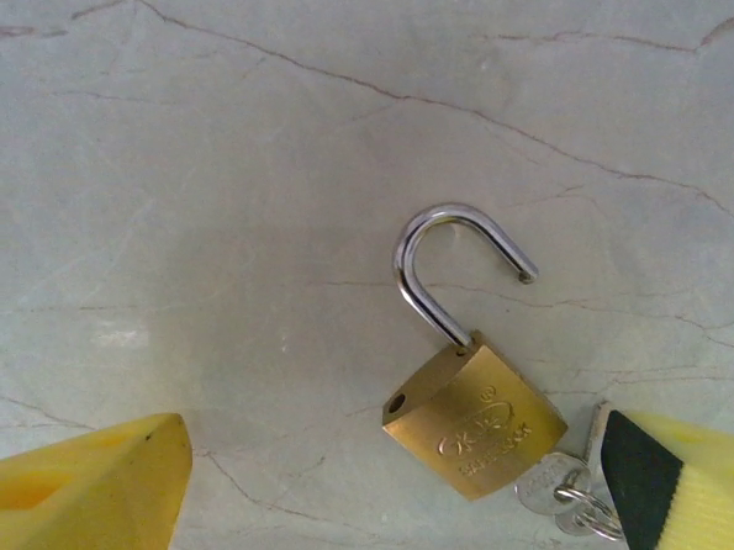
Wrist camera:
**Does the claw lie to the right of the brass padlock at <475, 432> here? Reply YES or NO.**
NO

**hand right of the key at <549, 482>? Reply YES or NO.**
NO

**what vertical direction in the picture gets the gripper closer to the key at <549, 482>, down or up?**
down

